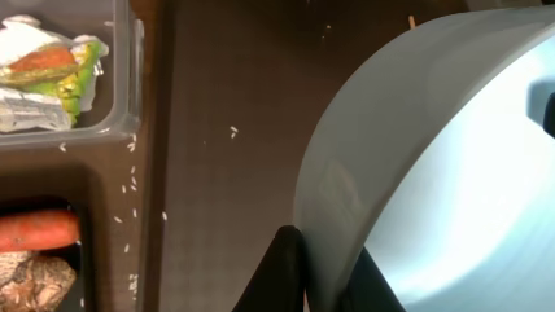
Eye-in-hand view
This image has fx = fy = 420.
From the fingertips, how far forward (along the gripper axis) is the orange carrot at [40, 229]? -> 161 mm
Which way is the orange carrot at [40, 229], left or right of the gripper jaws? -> left
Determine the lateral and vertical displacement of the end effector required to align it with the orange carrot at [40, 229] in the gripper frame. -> left: 204 mm; down: 149 mm
